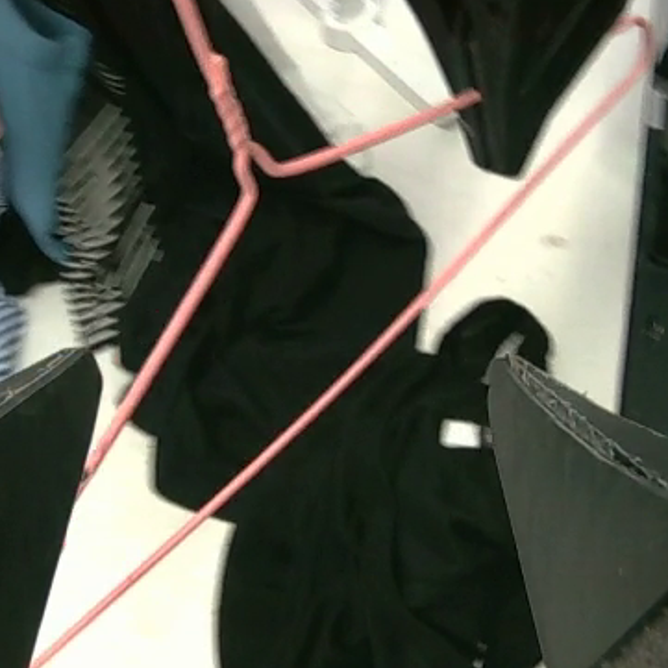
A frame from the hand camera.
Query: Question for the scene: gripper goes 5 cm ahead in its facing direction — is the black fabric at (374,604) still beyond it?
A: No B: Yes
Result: A: No
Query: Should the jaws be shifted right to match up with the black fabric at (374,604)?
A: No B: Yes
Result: B: Yes
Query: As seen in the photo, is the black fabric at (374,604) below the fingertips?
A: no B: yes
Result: B: yes
